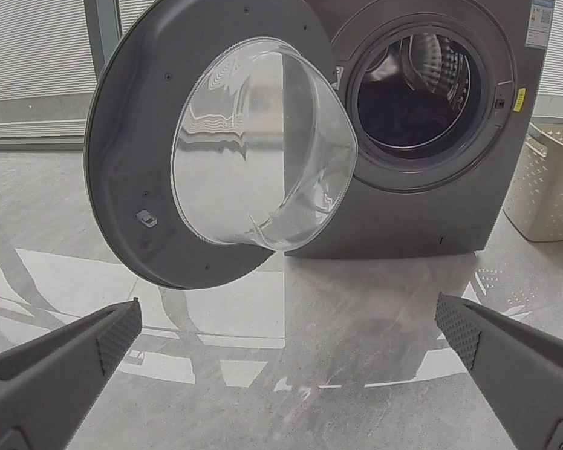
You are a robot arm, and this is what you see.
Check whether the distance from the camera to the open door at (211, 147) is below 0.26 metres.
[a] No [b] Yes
[a]

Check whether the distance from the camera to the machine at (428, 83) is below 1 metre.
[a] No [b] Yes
[b]

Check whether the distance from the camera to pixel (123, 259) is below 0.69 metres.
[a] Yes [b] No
[a]

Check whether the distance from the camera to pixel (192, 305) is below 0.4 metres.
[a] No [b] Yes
[a]

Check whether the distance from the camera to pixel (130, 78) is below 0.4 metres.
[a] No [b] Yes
[b]

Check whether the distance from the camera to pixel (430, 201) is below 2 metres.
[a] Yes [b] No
[a]

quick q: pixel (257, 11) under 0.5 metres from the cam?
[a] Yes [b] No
[a]

